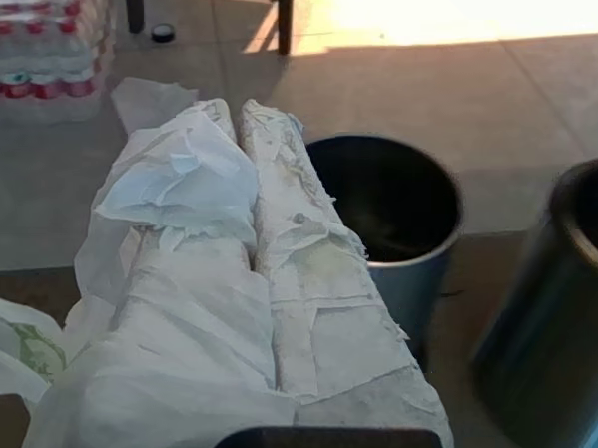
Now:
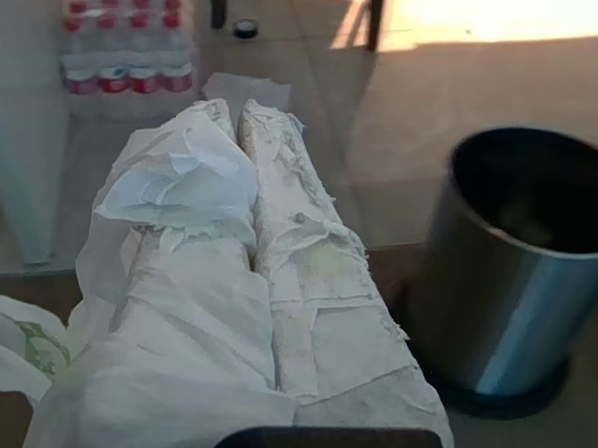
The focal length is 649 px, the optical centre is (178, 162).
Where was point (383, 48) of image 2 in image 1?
[296, 52]
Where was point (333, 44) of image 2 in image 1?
[248, 48]
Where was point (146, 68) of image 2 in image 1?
[45, 74]
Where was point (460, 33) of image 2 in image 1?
[374, 37]
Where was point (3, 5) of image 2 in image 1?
out of view
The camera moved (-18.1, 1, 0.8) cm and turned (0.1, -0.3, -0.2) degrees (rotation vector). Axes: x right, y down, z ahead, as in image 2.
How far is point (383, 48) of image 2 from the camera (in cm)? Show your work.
In image 1: (296, 52)
Lens distortion: small
Corrected for the turn = (296, 52) rotated by (-0.1, 0.3, 0.2) degrees = (300, 53)
Shift in x = 300 - 383 = -83 px
Pixels from centre = 300 - 178 = 122 px
Depth = (focal length × move right - pixels from centre × move ahead) / shift = (649 × (-18.1) - 122 × 0.8) / (-83) = (-11746.9 - 97.6) / (-83) = -11844.5 / (-83) = 142.7 cm
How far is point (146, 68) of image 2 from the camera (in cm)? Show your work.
In image 1: (45, 74)
Lens distortion: small
Corrected for the turn = (45, 74) rotated by (-0.1, 0.3, 0.2) degrees = (49, 75)
Shift in x = 49 - 146 = -97 px
Pixels from centre = 49 - 178 = -129 px
Depth = (focal length × move right - pixels from centre × move ahead) / shift = (649 × (-18.1) - (-129) × 0.8) / (-97) = (-11746.9 - (-103.2)) / (-97) = -11643.7 / (-97) = 120.0 cm
